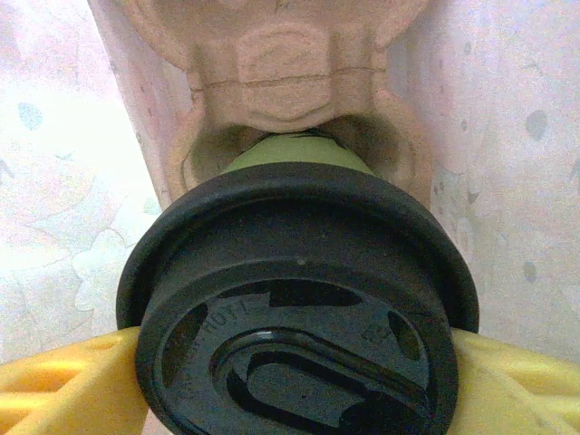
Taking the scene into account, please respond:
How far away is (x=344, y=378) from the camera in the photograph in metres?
0.080

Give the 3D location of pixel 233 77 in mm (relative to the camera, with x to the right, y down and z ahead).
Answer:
(-20, -51, 129)

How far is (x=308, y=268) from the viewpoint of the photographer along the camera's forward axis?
0.066m

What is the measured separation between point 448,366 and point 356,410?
0.025m

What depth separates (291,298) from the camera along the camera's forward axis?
0.073 meters

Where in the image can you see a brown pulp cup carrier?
(290, 81)

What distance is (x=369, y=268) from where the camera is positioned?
6.8 cm

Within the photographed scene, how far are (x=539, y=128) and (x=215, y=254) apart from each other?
16.4cm

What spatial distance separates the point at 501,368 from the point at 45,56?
8.39 inches

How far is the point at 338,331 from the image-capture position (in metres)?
0.076

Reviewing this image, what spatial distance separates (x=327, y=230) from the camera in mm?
73

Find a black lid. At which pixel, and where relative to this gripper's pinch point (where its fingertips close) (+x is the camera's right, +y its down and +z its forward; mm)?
(299, 309), offset (1, -15, -20)

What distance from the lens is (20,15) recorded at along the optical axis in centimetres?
15.9

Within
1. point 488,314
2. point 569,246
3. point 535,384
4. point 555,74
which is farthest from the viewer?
point 488,314

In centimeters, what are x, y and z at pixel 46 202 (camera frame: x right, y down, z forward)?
(-14.2, -0.9, 20.7)

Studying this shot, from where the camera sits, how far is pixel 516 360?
2.83 inches

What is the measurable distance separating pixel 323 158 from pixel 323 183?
40 millimetres

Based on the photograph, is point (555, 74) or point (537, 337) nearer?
point (555, 74)

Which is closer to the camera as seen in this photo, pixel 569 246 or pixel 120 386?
pixel 120 386
